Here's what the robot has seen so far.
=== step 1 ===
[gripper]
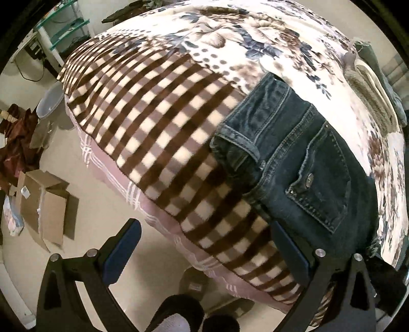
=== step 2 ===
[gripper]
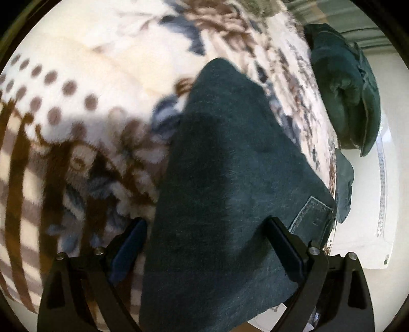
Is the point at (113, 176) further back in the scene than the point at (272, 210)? no
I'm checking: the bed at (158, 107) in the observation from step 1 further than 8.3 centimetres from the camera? yes
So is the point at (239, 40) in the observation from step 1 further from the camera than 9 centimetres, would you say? yes
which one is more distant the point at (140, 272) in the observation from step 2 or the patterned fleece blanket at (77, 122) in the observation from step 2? point at (140, 272) in the observation from step 2
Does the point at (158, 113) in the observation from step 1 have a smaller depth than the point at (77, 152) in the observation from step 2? no
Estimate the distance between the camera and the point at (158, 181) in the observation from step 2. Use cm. 9.7
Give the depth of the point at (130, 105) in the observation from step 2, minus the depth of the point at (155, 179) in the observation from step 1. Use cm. -7.9
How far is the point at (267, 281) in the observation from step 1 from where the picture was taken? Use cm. 14.5
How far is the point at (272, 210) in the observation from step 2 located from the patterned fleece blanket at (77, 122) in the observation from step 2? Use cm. 16.2
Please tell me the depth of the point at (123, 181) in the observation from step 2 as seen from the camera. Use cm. 8.4
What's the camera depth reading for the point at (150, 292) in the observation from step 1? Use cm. 53.5
